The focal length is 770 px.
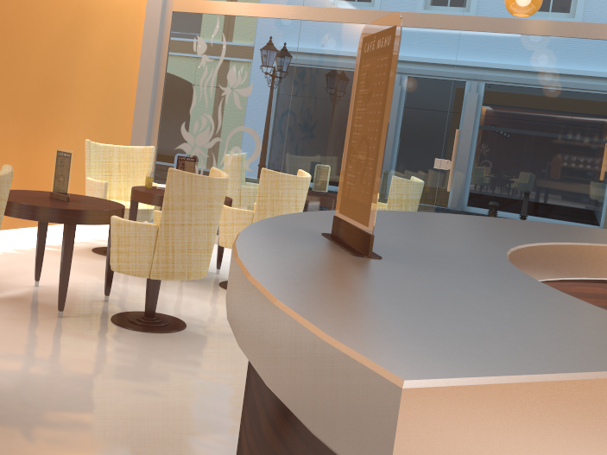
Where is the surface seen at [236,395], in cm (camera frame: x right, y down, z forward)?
(-33, 82, 376)

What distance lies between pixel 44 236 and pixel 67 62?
2.65m

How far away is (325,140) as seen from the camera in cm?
793

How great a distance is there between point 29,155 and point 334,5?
3.40 m

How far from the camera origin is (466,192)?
750 cm

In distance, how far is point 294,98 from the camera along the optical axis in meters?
8.01

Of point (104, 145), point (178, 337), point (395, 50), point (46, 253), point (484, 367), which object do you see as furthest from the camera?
point (104, 145)

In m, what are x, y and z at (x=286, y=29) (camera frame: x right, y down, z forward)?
(-0.18, -2.08, 7.99)

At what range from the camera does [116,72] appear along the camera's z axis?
8111mm

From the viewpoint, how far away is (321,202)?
799 centimetres

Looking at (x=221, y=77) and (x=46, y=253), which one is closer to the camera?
(x=46, y=253)

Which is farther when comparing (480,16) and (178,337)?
(480,16)

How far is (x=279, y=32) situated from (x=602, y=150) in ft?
11.1

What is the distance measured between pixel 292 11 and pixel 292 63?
0.54 meters

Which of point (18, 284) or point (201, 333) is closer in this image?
point (201, 333)

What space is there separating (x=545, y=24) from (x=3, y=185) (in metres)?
5.68

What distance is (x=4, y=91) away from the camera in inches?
258

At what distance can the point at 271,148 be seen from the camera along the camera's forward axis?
26.7 feet

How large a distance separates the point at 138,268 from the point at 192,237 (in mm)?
367

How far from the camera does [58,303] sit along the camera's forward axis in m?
4.66

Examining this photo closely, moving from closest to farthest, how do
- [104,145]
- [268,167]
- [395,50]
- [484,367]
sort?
[484,367] → [395,50] → [104,145] → [268,167]

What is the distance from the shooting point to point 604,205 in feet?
23.3

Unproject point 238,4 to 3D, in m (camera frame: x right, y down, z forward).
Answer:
(-0.70, -2.40, 8.14)
